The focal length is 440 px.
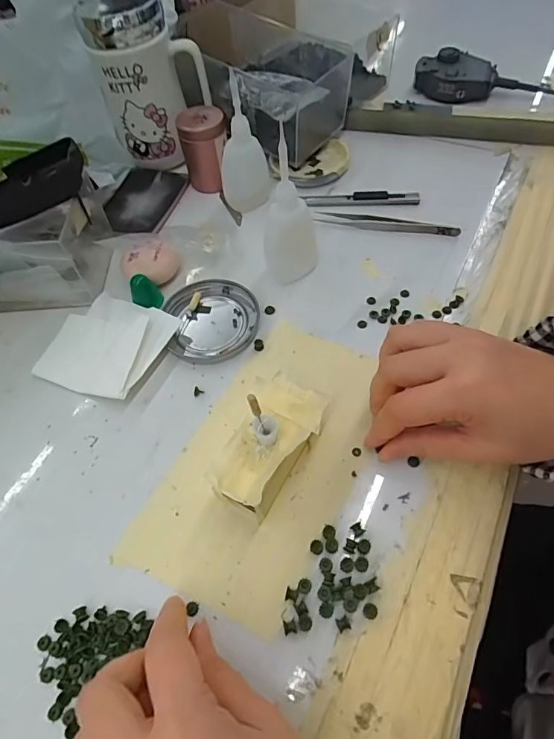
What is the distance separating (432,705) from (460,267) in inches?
12.00

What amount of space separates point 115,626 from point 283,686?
9.6cm

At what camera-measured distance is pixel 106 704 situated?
0.171 metres

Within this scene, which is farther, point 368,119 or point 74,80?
point 368,119

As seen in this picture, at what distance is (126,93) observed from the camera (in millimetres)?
403

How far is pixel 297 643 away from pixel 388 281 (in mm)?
272

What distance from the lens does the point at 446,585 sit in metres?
0.241

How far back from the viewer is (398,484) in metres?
0.272

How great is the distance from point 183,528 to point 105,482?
0.209 ft

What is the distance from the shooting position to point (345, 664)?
226 mm

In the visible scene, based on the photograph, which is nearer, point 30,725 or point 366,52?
point 30,725

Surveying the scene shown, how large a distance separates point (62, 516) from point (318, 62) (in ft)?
1.526

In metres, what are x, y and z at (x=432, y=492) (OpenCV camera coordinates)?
(0.095, 0.075, 0.268)

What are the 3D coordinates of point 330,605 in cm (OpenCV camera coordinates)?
(2.9, 12.8, 23.8)

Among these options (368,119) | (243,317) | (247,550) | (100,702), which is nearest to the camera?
(100,702)

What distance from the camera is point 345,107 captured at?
0.466 metres

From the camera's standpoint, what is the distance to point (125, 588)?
25.2 centimetres

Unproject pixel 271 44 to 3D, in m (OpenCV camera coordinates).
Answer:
(-0.007, -0.380, 0.512)

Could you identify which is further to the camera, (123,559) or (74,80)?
(74,80)

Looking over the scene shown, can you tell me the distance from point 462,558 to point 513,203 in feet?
1.042

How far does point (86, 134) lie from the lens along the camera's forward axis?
44.7 centimetres

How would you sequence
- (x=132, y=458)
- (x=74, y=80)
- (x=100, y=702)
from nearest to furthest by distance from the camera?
1. (x=100, y=702)
2. (x=132, y=458)
3. (x=74, y=80)

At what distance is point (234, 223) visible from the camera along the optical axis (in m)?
0.416
